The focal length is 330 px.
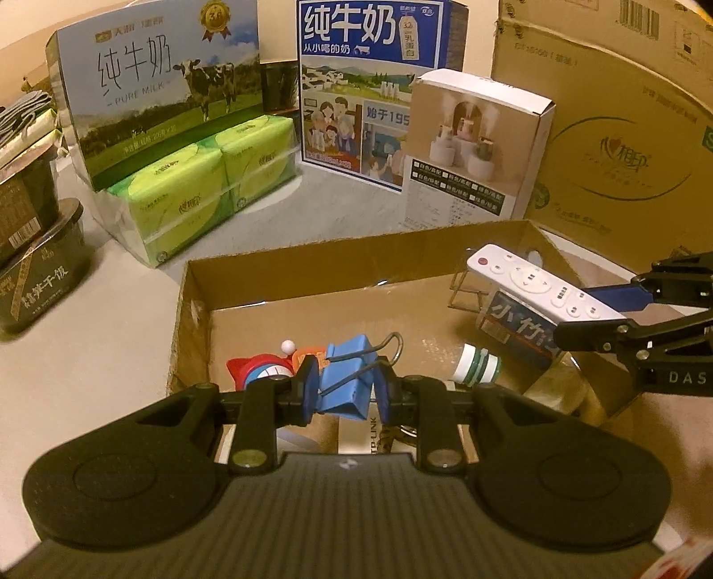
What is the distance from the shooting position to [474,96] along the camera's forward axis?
25.5 centimetres

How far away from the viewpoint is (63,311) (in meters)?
0.285

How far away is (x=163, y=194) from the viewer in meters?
0.303

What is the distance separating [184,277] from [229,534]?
230mm

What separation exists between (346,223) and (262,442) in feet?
1.164

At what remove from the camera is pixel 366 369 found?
5.83 inches

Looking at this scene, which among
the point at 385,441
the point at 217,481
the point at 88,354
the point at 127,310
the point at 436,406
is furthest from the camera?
the point at 127,310

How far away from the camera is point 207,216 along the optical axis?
37.1 centimetres

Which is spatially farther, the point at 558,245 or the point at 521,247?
the point at 558,245

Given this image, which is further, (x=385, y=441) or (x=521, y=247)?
(x=521, y=247)

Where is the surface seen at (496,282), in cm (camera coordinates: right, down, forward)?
(9.7, 0.0, 20.3)

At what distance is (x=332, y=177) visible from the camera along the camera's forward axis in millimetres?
492

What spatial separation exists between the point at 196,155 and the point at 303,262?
0.664ft

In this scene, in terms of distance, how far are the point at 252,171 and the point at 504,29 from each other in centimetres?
37.7

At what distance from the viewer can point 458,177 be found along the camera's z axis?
319mm

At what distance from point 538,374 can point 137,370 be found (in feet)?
1.171

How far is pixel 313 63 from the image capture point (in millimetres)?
403

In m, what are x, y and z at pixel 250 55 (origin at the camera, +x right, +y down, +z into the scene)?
(-0.135, -0.315, 0.366)

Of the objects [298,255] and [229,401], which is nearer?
[229,401]

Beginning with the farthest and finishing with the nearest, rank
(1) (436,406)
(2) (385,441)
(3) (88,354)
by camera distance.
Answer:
(3) (88,354)
(2) (385,441)
(1) (436,406)

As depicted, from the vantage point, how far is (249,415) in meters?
0.079

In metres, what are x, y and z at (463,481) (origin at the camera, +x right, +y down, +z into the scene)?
(0.023, 0.039, 0.054)

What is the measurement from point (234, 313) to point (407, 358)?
0.159 meters
